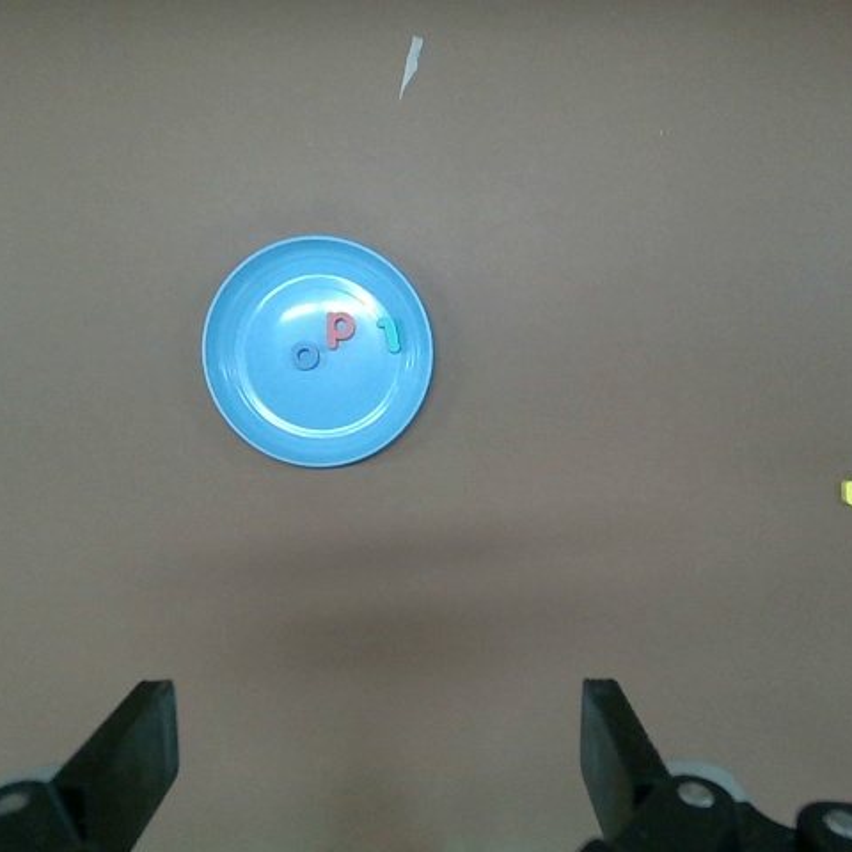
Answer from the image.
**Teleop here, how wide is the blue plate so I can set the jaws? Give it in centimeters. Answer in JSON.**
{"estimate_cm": 19.8}

